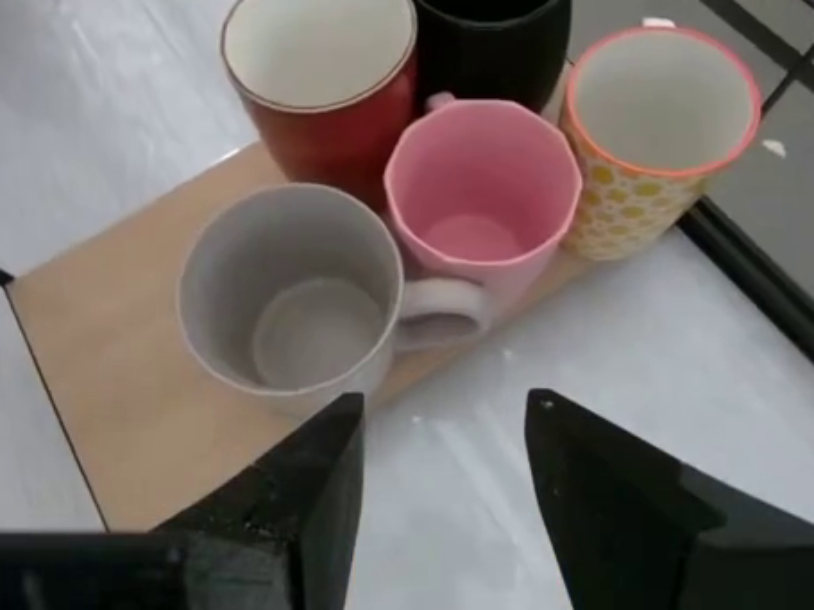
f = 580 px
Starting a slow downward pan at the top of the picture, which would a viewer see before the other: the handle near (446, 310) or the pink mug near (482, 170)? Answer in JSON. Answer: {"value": "the pink mug"}
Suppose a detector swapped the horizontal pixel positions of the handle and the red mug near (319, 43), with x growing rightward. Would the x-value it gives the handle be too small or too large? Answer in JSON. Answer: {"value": "too small"}
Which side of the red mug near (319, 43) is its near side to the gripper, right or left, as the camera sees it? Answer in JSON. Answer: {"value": "right"}
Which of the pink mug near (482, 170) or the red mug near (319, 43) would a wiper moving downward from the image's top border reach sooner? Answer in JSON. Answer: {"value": "the red mug"}
